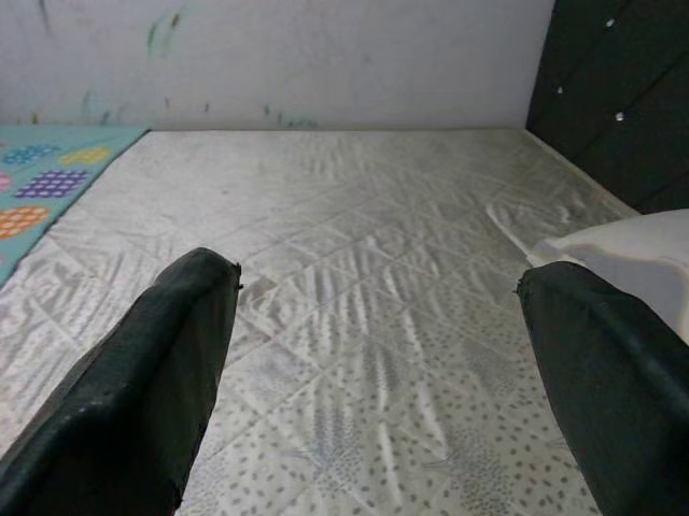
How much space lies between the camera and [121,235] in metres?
0.828

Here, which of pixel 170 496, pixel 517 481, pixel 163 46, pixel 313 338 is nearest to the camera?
pixel 170 496

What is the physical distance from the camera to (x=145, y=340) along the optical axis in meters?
0.064

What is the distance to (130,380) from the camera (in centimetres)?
5.8

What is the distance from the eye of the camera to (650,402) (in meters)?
0.063

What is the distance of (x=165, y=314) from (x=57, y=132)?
1456 mm

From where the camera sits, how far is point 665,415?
0.200ft

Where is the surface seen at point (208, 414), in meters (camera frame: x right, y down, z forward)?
(-0.027, 0.031, 0.086)

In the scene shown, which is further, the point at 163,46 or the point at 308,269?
the point at 163,46

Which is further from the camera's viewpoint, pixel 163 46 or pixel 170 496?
pixel 163 46

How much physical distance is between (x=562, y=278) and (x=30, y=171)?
1.254m

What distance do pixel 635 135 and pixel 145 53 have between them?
1.252 meters

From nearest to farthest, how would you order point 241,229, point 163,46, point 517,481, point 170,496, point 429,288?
point 170,496 → point 517,481 → point 429,288 → point 241,229 → point 163,46

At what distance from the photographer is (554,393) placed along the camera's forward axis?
9.2cm

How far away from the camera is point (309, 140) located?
50.07 inches

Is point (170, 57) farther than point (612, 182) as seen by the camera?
Yes

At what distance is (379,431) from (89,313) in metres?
0.458

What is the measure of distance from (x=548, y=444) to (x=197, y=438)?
0.513m

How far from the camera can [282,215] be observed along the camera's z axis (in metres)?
0.900

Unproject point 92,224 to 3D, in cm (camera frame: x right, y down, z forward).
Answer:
(-49.9, -6.1, 86.1)

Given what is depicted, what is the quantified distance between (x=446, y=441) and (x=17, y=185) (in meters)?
1.048

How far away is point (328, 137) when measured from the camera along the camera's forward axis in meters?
1.301

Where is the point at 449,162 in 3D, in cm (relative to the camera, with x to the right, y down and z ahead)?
(27.3, -24.2, 115.3)
